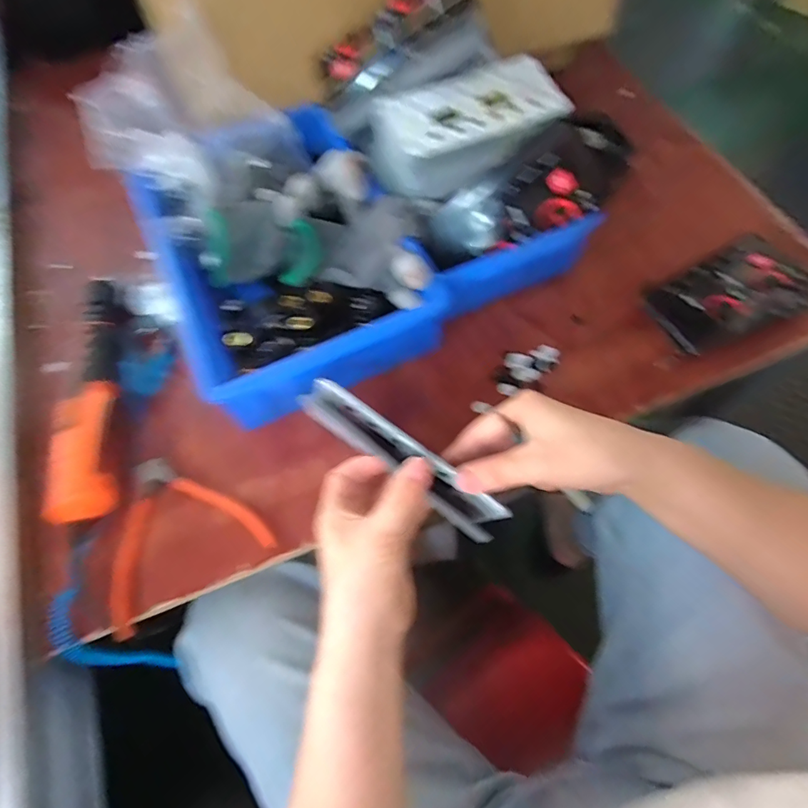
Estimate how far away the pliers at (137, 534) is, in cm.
37.4
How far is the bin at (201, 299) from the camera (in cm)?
42.9
